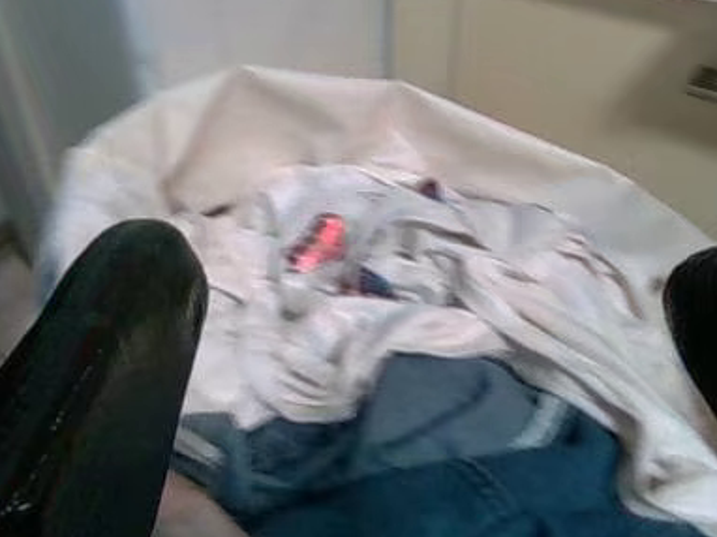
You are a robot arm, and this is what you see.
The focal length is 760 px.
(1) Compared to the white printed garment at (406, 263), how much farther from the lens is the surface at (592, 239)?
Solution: 8.0 cm.
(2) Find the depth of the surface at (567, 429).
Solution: 29.0 cm.
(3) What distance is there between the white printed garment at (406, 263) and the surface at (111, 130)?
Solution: 15.0 cm.
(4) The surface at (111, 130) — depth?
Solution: 35.1 cm.
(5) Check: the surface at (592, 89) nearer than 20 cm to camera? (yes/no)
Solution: No.
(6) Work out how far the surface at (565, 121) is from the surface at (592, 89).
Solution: 3.2 cm.
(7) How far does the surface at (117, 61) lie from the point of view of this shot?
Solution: 41.6 cm.
